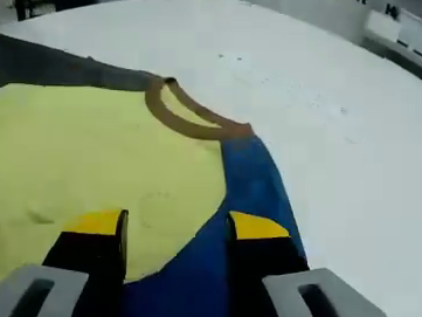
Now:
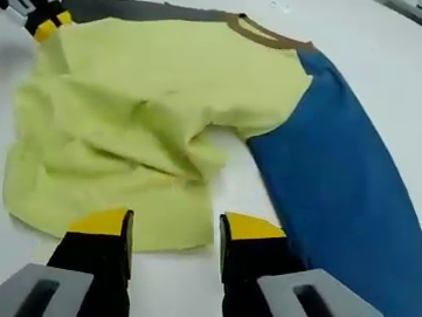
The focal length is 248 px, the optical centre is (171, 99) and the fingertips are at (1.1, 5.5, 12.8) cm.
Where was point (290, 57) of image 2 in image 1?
[211, 153]
